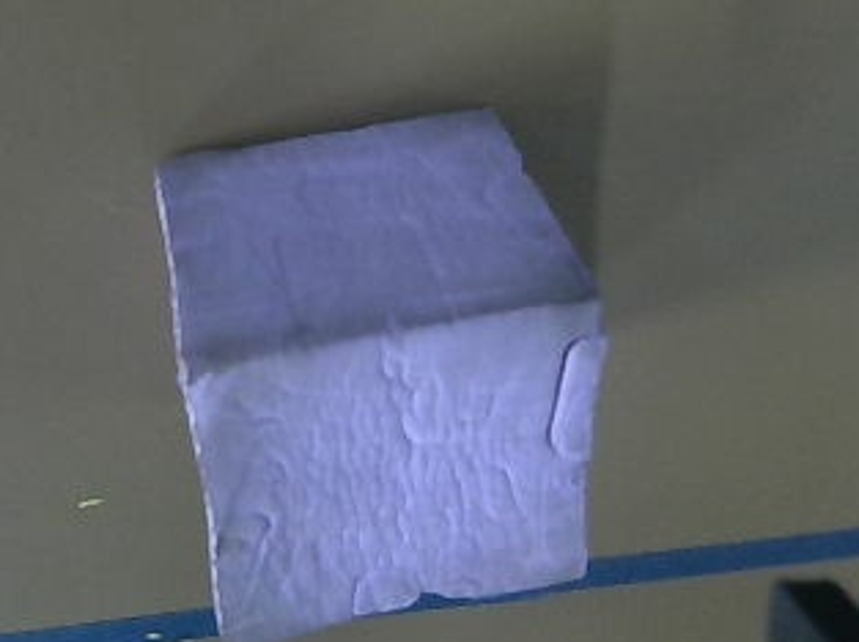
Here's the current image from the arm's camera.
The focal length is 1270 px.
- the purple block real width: 5.9 cm
